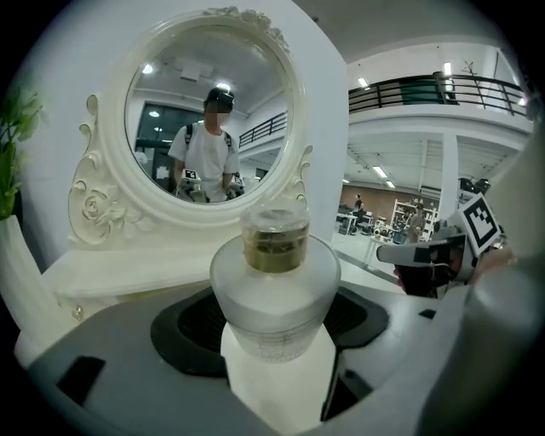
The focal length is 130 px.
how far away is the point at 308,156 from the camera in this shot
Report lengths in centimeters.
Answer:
About 41.3 cm.
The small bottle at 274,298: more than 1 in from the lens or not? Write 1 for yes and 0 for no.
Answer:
1
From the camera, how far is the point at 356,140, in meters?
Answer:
About 2.470 m.
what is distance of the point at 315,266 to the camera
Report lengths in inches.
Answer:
About 3.1 in.
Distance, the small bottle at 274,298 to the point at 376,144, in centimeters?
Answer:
About 384.9 cm.
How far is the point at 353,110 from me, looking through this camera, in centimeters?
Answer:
About 202.8 cm.
